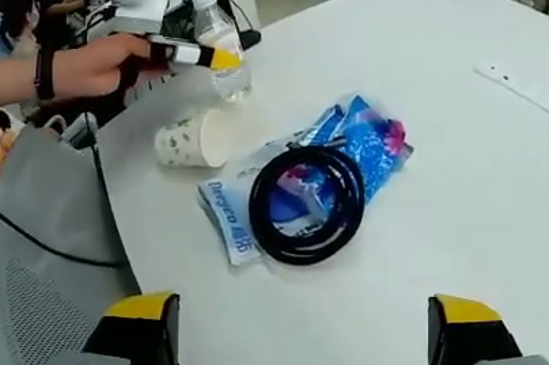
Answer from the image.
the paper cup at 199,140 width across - 2.2 in.
